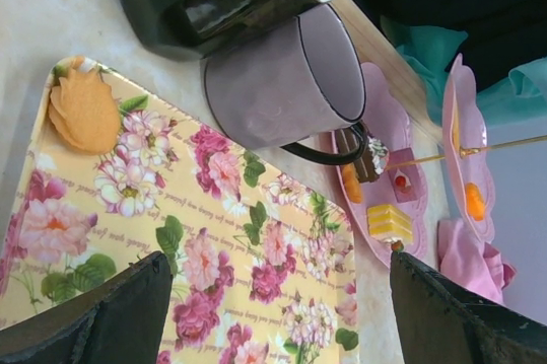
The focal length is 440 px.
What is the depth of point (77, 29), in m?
0.238
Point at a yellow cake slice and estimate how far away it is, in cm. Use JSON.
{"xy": [390, 223], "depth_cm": 47.2}
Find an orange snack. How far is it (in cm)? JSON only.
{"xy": [476, 208], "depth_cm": 45.5}
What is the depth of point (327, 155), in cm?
35.0
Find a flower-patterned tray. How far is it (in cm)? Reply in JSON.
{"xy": [181, 195], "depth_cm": 26.7}
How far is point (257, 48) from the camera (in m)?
0.279
